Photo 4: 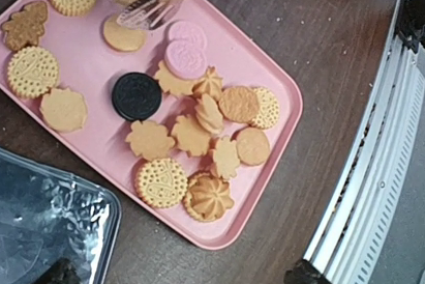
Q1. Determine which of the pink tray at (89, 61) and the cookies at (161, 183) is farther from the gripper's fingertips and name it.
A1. The pink tray.

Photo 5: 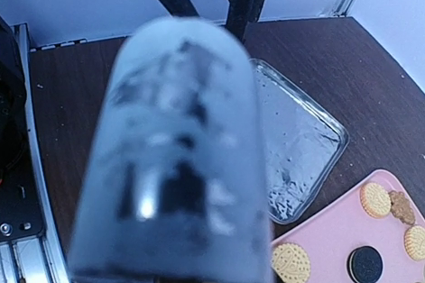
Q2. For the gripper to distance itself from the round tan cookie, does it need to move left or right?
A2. Left.

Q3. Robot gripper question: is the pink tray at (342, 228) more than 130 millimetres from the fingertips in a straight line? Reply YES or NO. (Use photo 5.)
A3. YES.

